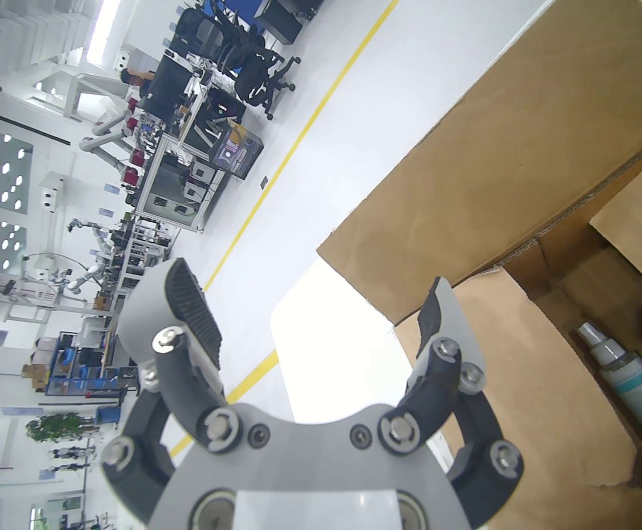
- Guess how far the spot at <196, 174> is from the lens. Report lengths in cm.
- The camera is 294.5 centimetres from the spot at <196, 174>.
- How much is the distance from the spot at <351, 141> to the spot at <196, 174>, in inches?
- Roughly 87.3 inches in a straight line.
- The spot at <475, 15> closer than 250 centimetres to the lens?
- Yes
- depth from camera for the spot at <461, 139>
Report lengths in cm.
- Looks like 18.8 centimetres.
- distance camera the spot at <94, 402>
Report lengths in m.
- The depth is 4.261 metres.
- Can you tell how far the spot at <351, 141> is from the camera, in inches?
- Maybe 61.5 inches.
